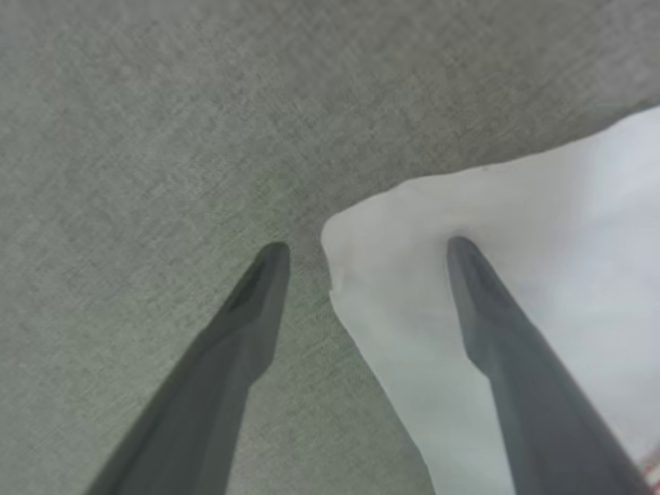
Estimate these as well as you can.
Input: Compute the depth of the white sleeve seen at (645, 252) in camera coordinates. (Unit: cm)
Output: 9 centimetres or so.
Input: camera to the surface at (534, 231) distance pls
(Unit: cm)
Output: Depth: 10 centimetres.
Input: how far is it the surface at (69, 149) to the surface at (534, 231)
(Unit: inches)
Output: Around 5 inches.
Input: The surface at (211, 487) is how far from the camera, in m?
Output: Looks like 0.07 metres.
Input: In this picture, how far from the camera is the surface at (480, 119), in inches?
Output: Roughly 4 inches from the viewpoint.
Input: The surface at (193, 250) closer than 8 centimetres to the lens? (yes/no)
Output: No.
